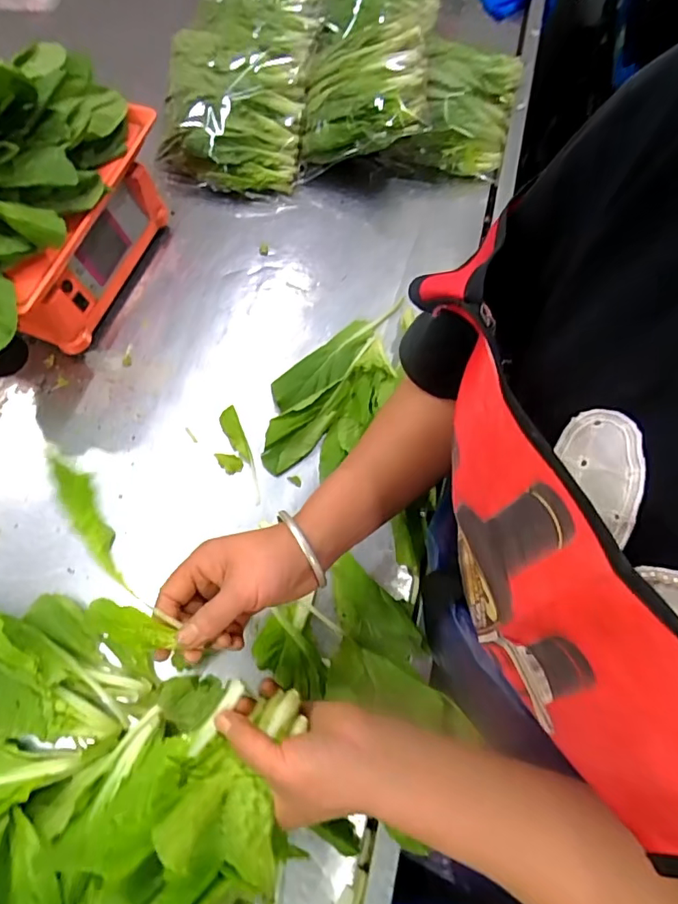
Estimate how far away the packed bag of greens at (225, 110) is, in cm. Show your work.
Endpoints: (233, 35), (233, 194)
Actual span ≈ 20.9 cm
Span in the image = 194 − 35 = 159 px
Focal length ≈ 510 px
Distance from the camera = focal length × actual span / span in the image = 510 × 20.9 / 159 = 67.0 cm
